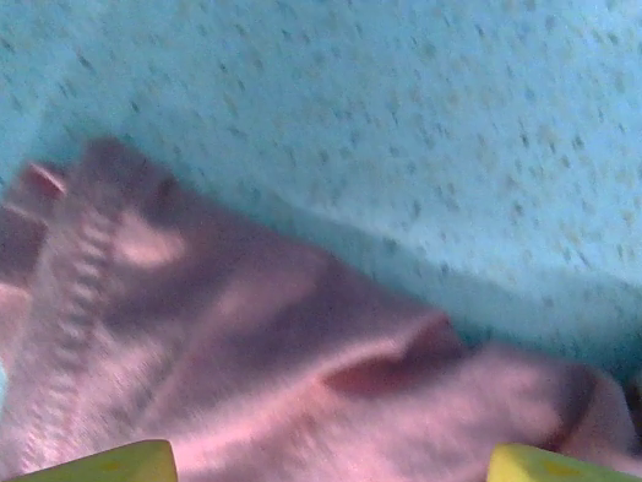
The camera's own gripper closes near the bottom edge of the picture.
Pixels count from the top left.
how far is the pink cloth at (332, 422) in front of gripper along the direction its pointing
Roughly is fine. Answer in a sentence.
Depth-wise, along the approach, the pink cloth at (332, 422) lies in front of the fingers by 0.03 m.
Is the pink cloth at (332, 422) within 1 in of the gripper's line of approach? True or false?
true
